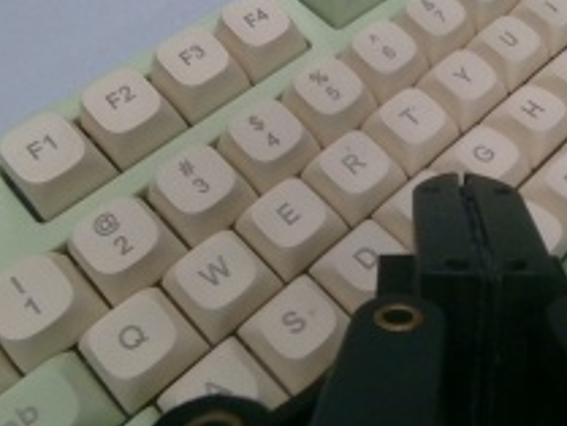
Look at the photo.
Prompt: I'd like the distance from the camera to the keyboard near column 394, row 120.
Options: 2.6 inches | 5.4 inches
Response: 5.4 inches

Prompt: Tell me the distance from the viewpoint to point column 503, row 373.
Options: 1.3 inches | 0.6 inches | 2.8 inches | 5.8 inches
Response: 2.8 inches

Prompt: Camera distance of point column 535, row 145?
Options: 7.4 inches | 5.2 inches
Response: 5.2 inches

